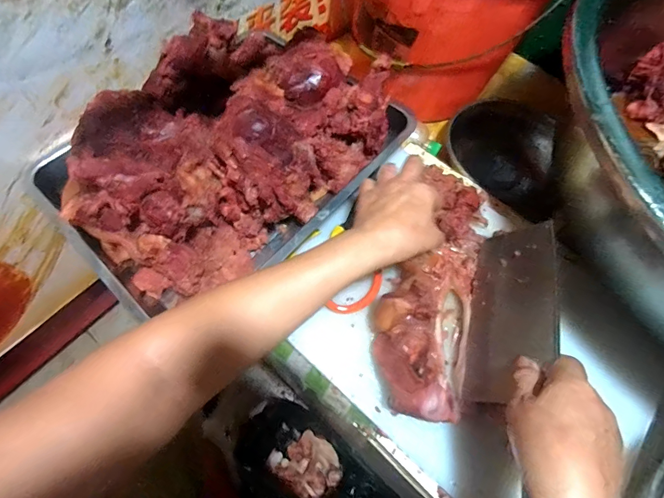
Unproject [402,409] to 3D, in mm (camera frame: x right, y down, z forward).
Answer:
(66, 152, 365)

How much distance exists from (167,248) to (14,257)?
35.2 centimetres

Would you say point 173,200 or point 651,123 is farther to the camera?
point 651,123

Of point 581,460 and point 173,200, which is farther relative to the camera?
point 173,200

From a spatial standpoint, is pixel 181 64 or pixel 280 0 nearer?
pixel 181 64

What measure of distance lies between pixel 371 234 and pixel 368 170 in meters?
0.149

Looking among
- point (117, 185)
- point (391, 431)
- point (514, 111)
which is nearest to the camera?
point (117, 185)

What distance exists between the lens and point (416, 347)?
404 mm

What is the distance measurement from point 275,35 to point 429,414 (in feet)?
2.247

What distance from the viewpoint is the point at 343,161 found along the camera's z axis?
489 mm

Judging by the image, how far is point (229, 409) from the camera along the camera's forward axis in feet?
3.301

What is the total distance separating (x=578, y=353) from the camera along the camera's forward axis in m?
0.520

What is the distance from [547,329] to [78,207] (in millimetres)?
486

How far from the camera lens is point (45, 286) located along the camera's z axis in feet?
2.025

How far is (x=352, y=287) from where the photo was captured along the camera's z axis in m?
0.463

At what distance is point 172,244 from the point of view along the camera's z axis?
38.7cm

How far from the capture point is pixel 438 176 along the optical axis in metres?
0.481

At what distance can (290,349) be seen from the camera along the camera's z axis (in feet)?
1.438

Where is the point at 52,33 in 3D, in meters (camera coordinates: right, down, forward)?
(-0.320, -0.248, 0.375)

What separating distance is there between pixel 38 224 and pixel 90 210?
23.6 centimetres

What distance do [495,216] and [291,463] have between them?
781 millimetres

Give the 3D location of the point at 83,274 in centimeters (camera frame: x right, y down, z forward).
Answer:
(-48.1, 4.8, 66.5)

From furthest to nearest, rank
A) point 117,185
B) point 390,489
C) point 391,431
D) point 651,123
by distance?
point 390,489
point 651,123
point 391,431
point 117,185
